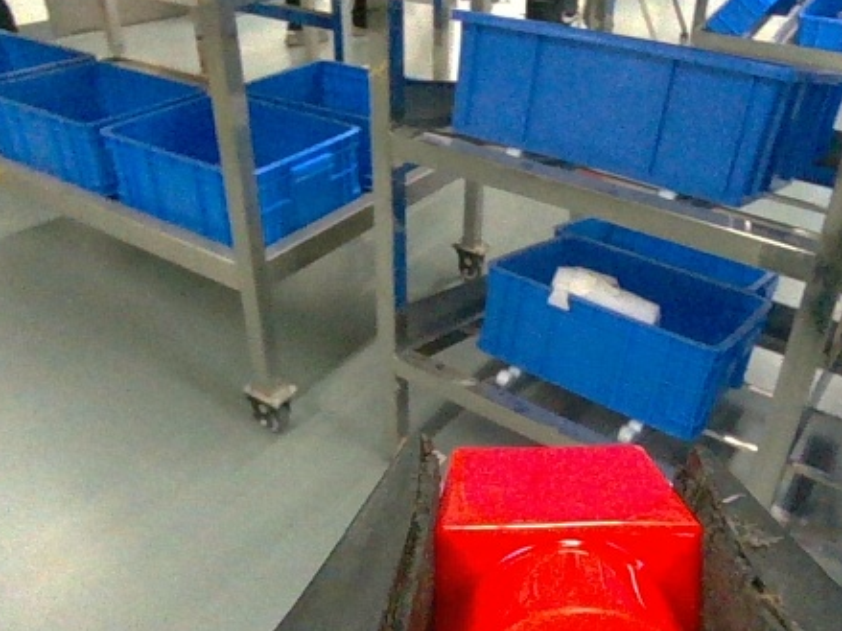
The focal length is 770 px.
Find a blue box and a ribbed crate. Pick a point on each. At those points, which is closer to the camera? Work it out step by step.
Blue box: pixel (699, 129), depth ~ 95.5 cm
Ribbed crate: pixel (664, 373), depth ~ 119.1 cm
Compare the depths: 95.5 < 119.1
Answer: blue box
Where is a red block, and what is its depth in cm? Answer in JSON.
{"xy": [566, 545], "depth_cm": 8.4}
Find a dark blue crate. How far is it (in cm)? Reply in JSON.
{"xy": [183, 200], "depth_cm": 148.6}
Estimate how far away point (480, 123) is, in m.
1.133
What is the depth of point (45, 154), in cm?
170.4
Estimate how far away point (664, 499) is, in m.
0.088
